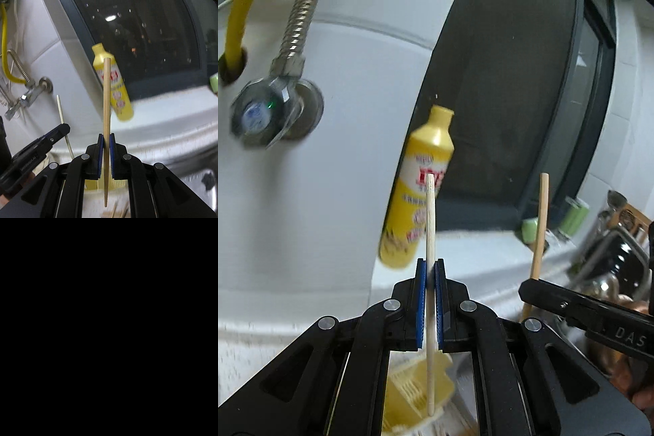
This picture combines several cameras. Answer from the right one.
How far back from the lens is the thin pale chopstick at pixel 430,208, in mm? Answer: About 126mm
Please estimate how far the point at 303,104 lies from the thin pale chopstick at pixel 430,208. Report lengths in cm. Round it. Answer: About 13cm
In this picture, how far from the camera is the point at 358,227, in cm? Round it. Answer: About 21cm
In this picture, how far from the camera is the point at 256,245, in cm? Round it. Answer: About 16cm
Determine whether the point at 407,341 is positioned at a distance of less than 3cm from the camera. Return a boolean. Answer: False
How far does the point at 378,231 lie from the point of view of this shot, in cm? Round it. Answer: About 23cm
